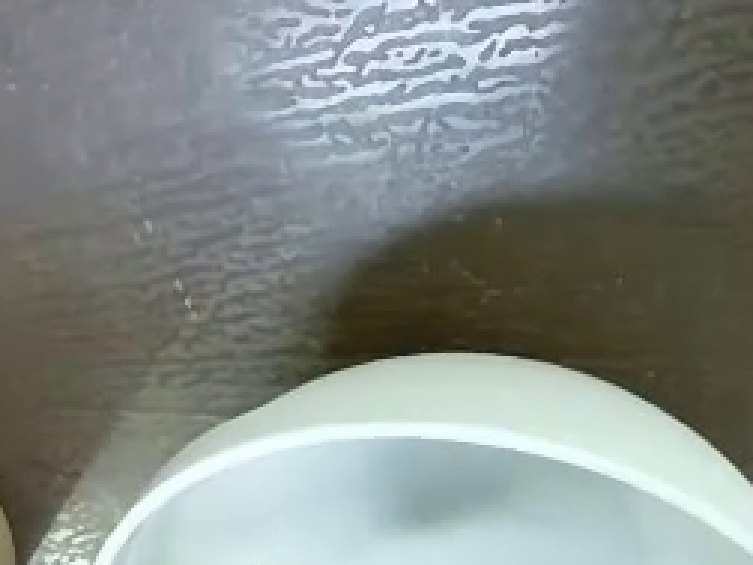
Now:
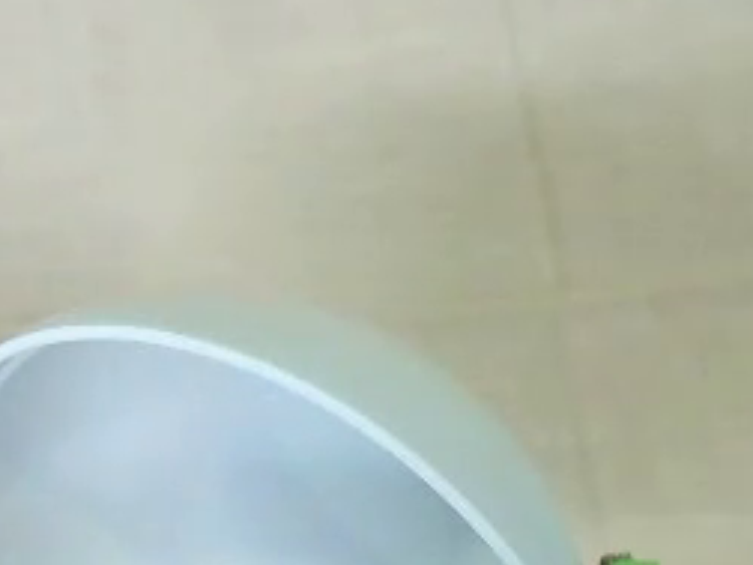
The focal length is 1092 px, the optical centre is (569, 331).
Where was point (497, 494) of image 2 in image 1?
moved
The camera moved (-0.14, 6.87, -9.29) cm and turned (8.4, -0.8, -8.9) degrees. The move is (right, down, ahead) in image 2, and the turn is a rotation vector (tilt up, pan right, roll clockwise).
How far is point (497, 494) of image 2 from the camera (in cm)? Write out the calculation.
Match in image 1: it moved, so can't triangulate
Estimated depth ≈ 12.5 cm
